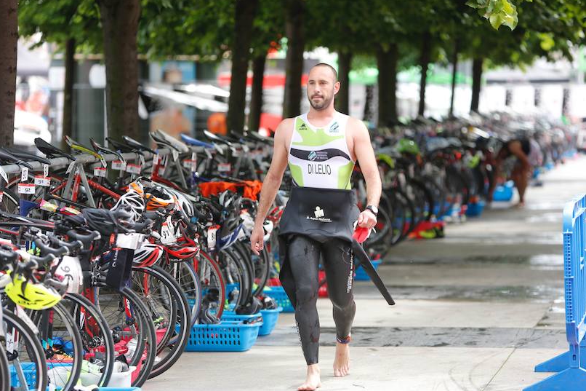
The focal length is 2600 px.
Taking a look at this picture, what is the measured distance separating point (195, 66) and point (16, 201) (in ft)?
172

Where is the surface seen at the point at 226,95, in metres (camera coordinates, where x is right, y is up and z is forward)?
(-1.52, 2.28, 59.42)

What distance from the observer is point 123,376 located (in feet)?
41.9

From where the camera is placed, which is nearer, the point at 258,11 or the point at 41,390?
the point at 41,390

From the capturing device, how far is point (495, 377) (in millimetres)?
14963

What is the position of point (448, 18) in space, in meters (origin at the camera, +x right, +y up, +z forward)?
(2.01, 2.28, 33.50)

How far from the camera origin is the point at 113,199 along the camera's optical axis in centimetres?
1616

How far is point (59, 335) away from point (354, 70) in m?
64.1

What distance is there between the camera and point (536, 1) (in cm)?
2987

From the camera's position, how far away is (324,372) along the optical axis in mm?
15450

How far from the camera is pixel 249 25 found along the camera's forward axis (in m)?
31.3

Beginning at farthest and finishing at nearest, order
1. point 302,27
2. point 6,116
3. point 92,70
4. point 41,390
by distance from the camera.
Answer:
1. point 92,70
2. point 302,27
3. point 6,116
4. point 41,390

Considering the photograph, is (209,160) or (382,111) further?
(382,111)

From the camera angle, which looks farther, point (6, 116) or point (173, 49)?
point (173, 49)

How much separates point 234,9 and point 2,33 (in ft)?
59.3

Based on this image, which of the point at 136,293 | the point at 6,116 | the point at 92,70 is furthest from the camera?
the point at 92,70

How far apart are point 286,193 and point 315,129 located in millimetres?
6316

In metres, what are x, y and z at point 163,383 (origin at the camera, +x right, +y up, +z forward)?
(-0.74, -1.07, 14.83)

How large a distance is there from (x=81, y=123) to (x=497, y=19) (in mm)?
40712

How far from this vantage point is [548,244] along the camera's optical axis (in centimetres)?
3104

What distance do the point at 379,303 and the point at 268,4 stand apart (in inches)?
631

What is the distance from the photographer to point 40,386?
11.1 m

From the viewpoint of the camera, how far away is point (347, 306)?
14826 millimetres
